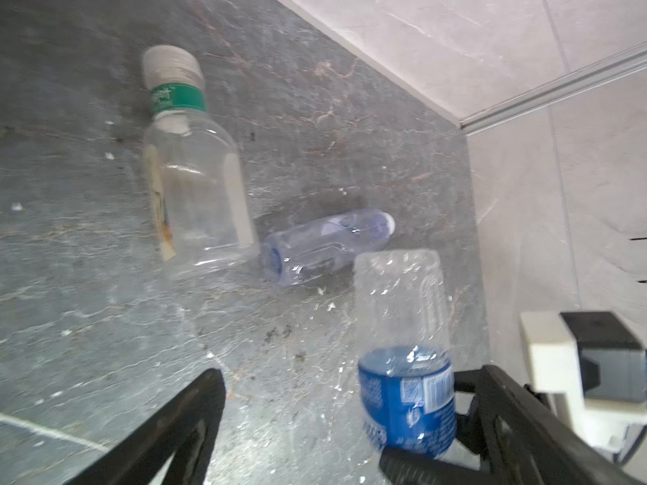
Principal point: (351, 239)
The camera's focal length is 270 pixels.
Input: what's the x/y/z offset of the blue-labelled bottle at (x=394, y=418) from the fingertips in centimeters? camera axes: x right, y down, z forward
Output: (2.6, 5.7, 7.3)
